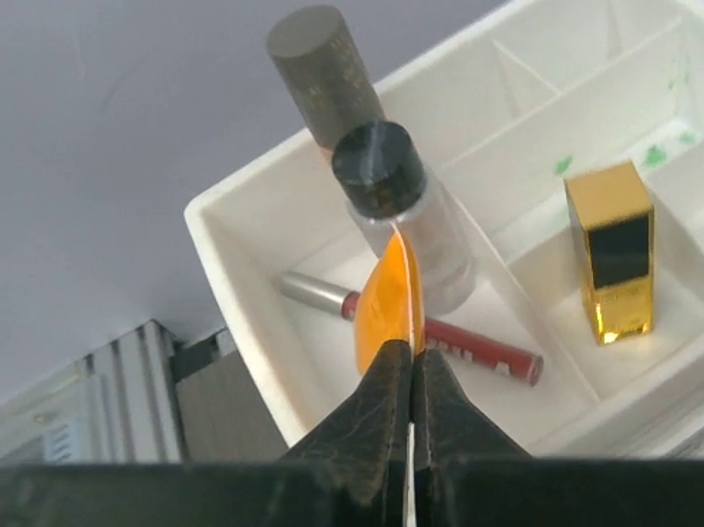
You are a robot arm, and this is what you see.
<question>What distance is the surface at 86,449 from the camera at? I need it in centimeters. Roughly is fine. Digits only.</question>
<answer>58</answer>
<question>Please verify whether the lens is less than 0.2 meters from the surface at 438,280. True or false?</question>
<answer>false</answer>
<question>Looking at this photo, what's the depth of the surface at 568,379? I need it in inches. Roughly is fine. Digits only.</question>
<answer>9</answer>
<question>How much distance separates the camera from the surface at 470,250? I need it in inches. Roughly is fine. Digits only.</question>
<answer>10</answer>
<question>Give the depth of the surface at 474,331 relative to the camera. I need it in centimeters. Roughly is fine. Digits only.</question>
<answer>26</answer>
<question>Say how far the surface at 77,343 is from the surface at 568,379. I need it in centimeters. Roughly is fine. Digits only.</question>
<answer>54</answer>
